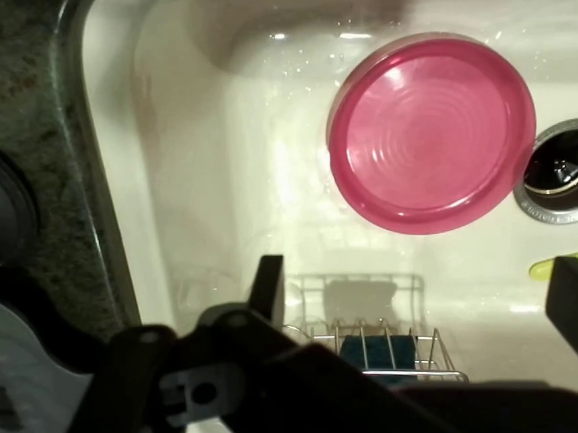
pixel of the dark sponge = (394,360)
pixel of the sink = (184,180)
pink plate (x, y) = (431,133)
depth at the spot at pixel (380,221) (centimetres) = 48.3
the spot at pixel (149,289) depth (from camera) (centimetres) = 31.3
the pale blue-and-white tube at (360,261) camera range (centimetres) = Pale blue-and-white tube not found
